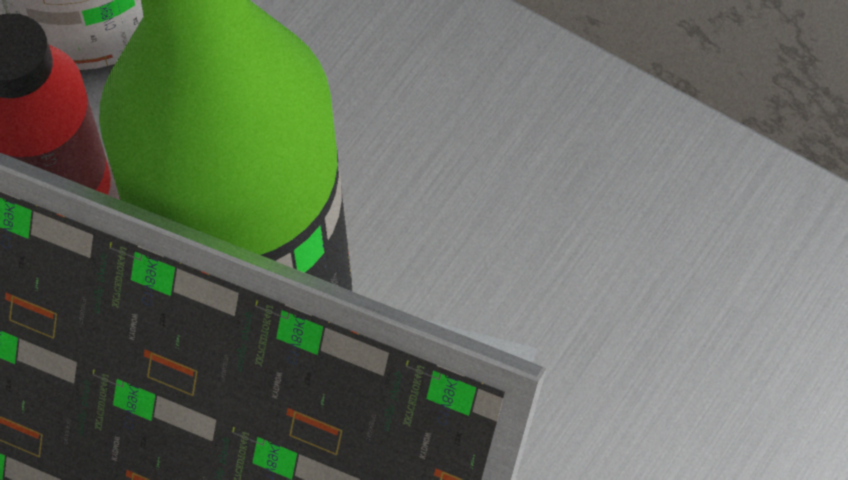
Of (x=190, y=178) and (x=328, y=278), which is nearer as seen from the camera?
(x=190, y=178)

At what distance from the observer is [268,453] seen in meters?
0.709

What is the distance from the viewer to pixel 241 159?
68.1 cm

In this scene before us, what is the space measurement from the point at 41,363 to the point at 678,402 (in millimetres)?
265

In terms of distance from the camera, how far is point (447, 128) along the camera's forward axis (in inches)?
36.22

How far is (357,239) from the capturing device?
0.896 metres

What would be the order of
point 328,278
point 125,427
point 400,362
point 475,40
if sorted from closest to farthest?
point 400,362
point 125,427
point 328,278
point 475,40

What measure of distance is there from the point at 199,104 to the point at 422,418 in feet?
0.392

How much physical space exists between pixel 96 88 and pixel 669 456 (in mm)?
293

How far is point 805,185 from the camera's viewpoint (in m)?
0.903

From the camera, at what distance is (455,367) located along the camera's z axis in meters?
0.665

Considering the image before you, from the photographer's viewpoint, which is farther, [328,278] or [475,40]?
[475,40]

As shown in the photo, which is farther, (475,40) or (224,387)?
(475,40)

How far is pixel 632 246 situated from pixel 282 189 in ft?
0.777

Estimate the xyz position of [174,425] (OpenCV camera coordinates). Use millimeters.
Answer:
(-83, 61, 718)

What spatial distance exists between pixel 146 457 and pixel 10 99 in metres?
0.170

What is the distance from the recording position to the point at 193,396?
2.327 feet

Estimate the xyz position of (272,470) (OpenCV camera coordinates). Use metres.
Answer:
(-0.050, 0.076, 0.712)

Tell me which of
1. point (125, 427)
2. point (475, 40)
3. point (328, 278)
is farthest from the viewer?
point (475, 40)

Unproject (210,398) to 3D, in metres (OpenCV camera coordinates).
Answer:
(-0.070, 0.052, 0.707)

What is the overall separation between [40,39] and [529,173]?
0.215 m

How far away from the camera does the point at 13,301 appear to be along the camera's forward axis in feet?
2.359

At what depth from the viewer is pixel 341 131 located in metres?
0.921
